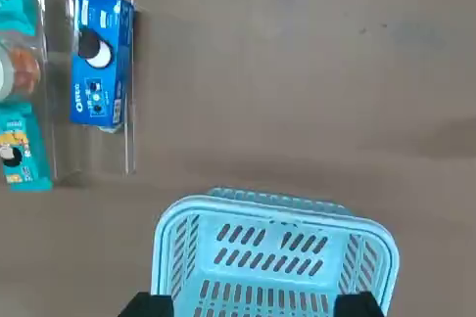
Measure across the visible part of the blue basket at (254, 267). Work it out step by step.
Physical span ≈ 31.9 cm
Edge pixels: (153, 266), (391, 292)
Span in pixels = √((391 − 153)² + (292 − 266)²) = 239 px
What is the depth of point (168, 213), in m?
0.47
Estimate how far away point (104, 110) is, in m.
0.53
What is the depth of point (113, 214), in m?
0.66
